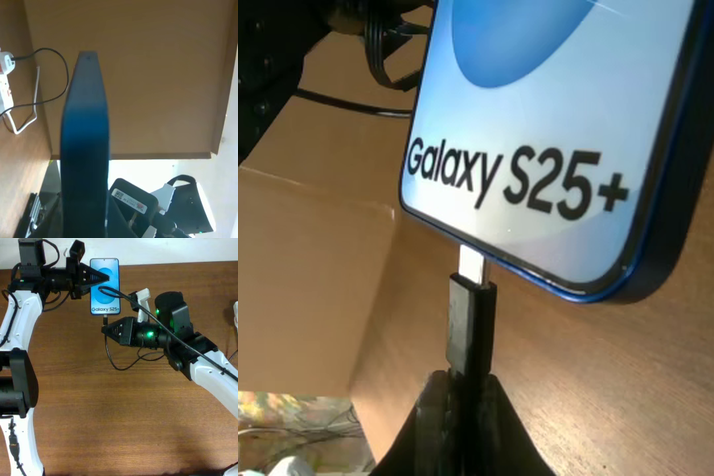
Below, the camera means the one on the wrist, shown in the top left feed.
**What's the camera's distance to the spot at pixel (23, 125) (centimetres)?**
I'd estimate 67.7 centimetres.

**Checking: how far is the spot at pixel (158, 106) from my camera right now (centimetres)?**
94.7 centimetres from the camera.

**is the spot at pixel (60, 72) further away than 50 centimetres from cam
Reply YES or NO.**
YES.

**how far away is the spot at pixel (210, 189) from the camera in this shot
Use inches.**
123.4 inches or so.

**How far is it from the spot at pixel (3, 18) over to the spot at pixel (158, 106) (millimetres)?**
Looks like 661 millimetres.

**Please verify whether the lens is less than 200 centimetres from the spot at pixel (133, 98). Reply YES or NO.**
YES.

